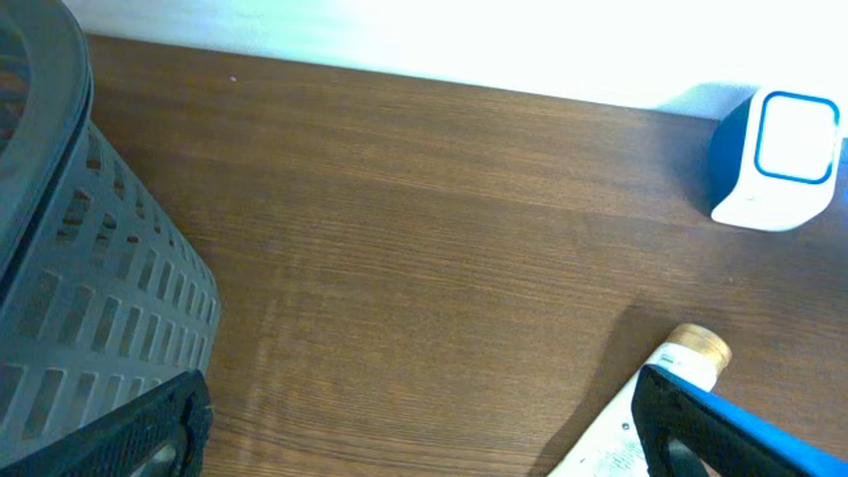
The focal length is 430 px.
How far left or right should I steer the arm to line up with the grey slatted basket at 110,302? left: 163 millimeters
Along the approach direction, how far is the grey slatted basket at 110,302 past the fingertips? about 114 millimeters
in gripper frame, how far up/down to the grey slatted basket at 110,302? down: 55 millimeters
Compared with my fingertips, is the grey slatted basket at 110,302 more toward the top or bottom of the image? top
